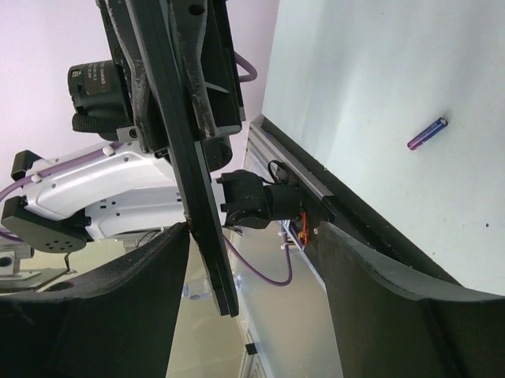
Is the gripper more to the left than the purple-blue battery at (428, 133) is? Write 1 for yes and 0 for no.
1
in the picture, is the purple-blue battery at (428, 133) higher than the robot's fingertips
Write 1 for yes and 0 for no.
1
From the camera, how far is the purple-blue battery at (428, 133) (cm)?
29.5 cm
